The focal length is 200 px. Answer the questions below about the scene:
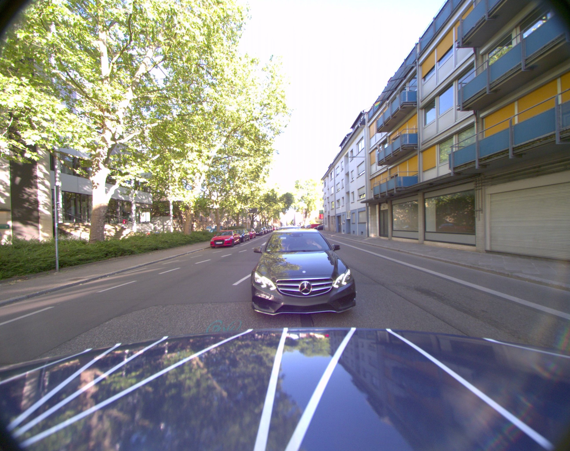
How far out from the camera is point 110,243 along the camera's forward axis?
1031 cm

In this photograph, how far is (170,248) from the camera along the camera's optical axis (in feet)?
48.3

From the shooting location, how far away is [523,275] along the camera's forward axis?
5.88 metres

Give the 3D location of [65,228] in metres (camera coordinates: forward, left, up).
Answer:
(15.17, 16.72, -0.05)

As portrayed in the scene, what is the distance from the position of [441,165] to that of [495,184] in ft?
11.2

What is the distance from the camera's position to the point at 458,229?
16.8m

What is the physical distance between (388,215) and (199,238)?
57.8 feet

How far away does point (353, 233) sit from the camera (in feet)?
88.3

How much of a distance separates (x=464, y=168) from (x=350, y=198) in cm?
1952

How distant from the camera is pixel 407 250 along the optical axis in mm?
11689

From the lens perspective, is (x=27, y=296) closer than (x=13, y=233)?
Yes

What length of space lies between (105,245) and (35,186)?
9024 mm

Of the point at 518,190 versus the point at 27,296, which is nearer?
the point at 27,296

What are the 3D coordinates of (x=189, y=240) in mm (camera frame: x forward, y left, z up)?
(17521, 8459, -1090)

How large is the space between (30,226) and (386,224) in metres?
26.0

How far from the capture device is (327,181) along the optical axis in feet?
145

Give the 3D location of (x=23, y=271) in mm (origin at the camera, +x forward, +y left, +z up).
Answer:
(6718, 8800, -1453)

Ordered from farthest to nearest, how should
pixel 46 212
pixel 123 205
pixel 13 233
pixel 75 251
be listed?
pixel 123 205 > pixel 46 212 > pixel 13 233 > pixel 75 251

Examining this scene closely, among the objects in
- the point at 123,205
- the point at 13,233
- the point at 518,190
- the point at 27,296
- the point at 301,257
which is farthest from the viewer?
the point at 123,205

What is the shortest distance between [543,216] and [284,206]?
199 ft

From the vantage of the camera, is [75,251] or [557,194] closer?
[557,194]

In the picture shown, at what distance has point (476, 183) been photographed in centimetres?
906

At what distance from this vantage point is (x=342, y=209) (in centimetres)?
3202
